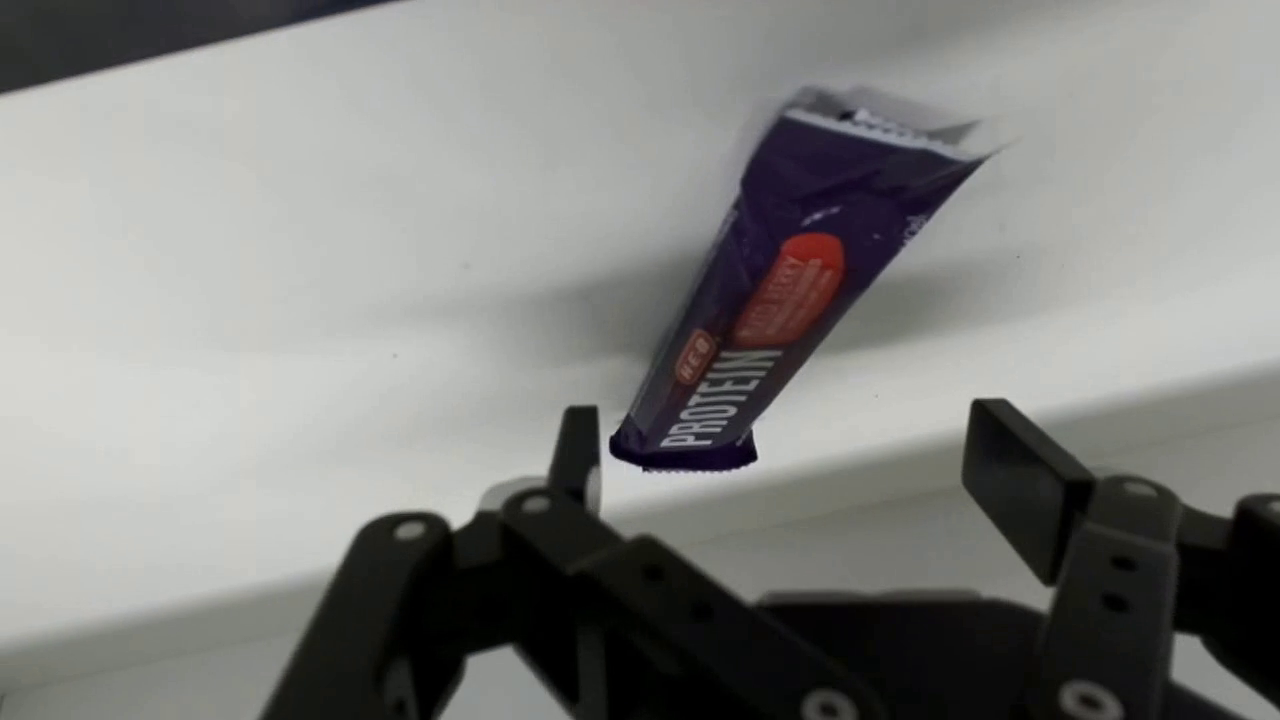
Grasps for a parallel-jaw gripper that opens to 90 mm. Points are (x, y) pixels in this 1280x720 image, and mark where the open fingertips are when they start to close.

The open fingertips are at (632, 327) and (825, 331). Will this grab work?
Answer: Yes

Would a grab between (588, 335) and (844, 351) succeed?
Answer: Yes

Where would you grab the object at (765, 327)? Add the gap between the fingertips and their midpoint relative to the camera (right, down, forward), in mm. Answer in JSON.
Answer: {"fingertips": [[604, 329], [853, 327]], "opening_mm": 74, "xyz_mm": [24, -6, 199]}

